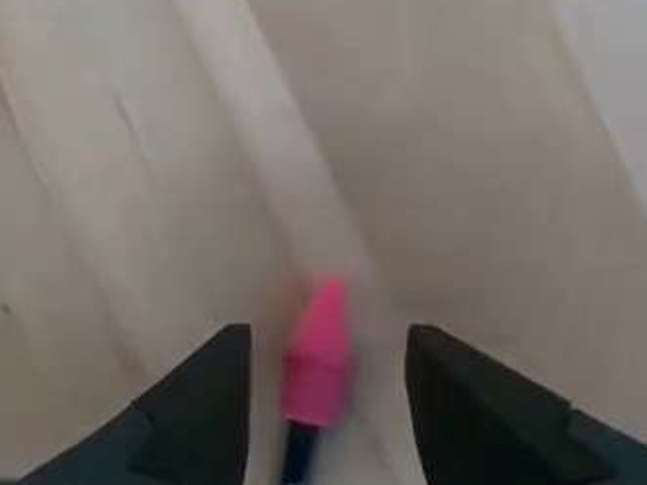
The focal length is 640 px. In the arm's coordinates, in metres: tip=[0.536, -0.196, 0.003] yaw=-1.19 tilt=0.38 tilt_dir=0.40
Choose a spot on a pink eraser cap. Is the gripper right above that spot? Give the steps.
Pink eraser cap: at (319, 352)
Where the gripper would land: (324, 371)
Gap right in the image: about -0.001 m
Gap up in the image: about 0.004 m
Image right, in the arm's axes = (cos(yaw), sin(yaw)) = (cos(-1.19), sin(-1.19)) = (0.372, -0.928)
Image up, in the arm's axes = (-sin(yaw), cos(yaw)) = (0.928, 0.372)
Move = gap right * image right + gap up * image up = -0.001 * (0.372, -0.928) + 0.004 * (0.928, 0.372) = (0.003, 0.002) m
Goal = tip + move = (0.536, -0.196) + (0.003, 0.002) = (0.539, -0.194) m
Distance to move = sqrt(0.003^2 + 0.002^2) = 0.004 m
Lined up (within 0.02 m)? 0.004 < 0.02, so yes
